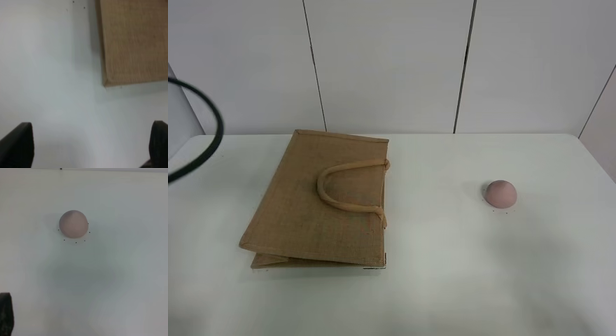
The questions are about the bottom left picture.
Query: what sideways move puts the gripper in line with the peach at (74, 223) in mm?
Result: 18 left
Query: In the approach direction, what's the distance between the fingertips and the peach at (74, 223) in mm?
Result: 360
